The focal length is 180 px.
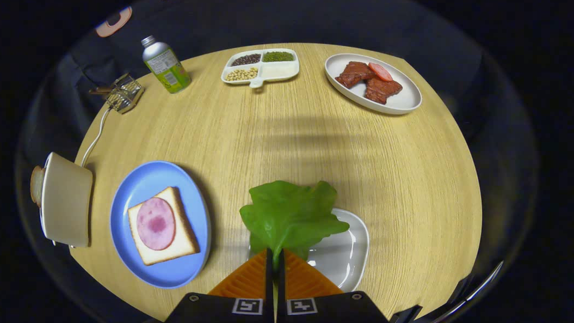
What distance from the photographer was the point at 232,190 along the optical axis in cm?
23.1

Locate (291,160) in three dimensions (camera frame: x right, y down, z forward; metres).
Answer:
(0.006, -0.001, 0.246)

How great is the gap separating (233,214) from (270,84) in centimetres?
27.8

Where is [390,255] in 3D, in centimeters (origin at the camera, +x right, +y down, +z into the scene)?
(14.3, 13.7, 17.8)

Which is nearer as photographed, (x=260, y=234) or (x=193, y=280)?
(x=260, y=234)

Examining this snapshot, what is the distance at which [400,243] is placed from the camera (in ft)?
0.602

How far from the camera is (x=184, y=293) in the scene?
156 mm

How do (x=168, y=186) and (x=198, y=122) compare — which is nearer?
(x=168, y=186)

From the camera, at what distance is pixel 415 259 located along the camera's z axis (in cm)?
16.8

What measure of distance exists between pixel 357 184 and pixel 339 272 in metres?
0.133

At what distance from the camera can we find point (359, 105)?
0.933 feet

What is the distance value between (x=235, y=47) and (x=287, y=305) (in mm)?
661

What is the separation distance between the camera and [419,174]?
22.2 cm

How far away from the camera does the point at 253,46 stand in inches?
16.93

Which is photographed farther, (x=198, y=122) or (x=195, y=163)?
(x=198, y=122)

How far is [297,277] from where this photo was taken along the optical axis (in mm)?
88

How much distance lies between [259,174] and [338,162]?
0.359 feet

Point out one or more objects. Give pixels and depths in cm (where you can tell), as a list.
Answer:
- white tray (350,249): 18.3 cm
- table (358,156): 24.2 cm
- bread slice (36,185)
- toaster (66,200)
- leafy greens (291,215)
- bottle (166,65): 25.9 cm
